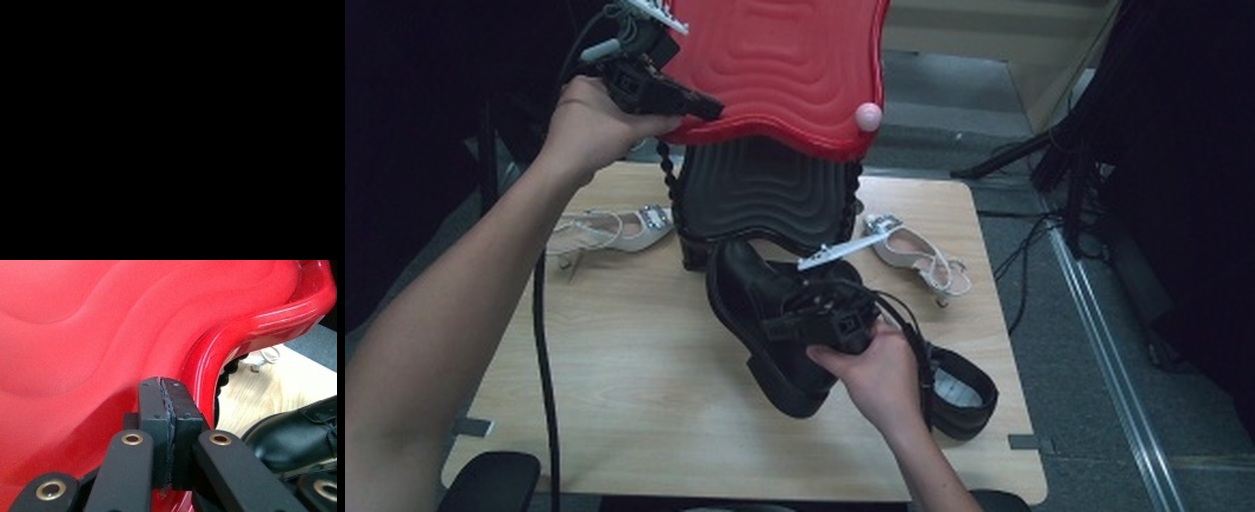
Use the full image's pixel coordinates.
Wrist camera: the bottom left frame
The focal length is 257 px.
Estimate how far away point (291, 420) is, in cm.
41.1
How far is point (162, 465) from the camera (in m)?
0.085
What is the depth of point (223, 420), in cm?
46.2
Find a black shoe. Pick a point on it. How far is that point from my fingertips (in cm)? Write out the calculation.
Where the fingertips would meet: at (157, 399), depth ≈ 11.2 cm
Black shoe: at (315, 431), depth ≈ 38.6 cm
Ahead = object depth - fingertip depth = 38.6 - 11.2 = 27.4 cm
Right of the fingertips ≈ 26.5 cm
Down from the fingertips ≈ 5.2 cm
Distance = √(ahead² + right² + down²) = √(27.4² + 26.5² + 5.2²) = 38.5 cm
